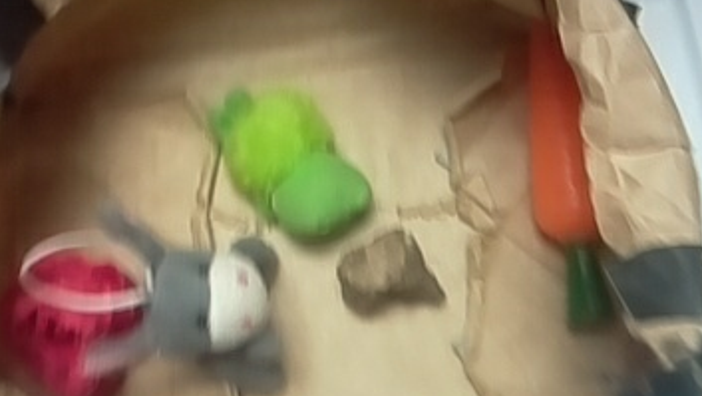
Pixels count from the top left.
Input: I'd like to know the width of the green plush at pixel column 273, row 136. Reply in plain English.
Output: The width of the green plush at pixel column 273, row 136 is 4.4 cm.
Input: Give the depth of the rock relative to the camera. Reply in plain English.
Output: The z-distance from the camera to the rock is 25.1 cm.
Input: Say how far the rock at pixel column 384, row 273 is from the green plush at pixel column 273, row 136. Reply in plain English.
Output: The real-world distance between the rock at pixel column 384, row 273 and the green plush at pixel column 273, row 136 is approximately 7.0 cm.
